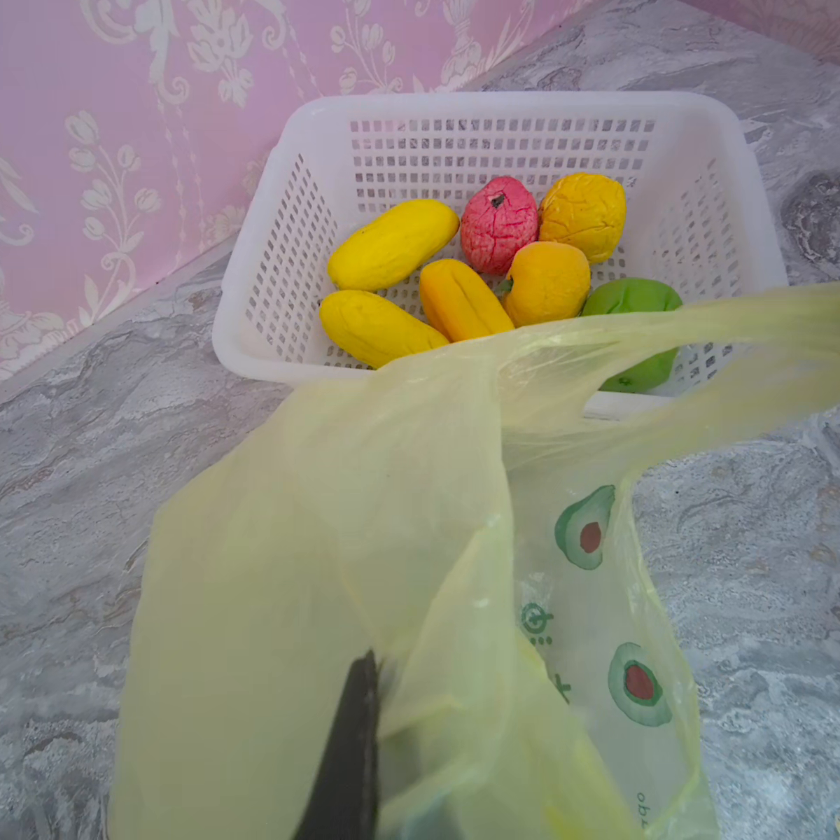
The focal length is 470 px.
Q: Express, in the camera's frame, the shift needed to bring the fruit seen at 404,237 to the location of the white basket seen at 367,152: left/right, up/down, forward/back. Roughly is fine.
A: Left by 33 millimetres, up by 74 millimetres, forward by 11 millimetres.
Q: In terms of width, is the fruit seen at 404,237 smaller than 110 millimetres? (Y/N)
A: Y.
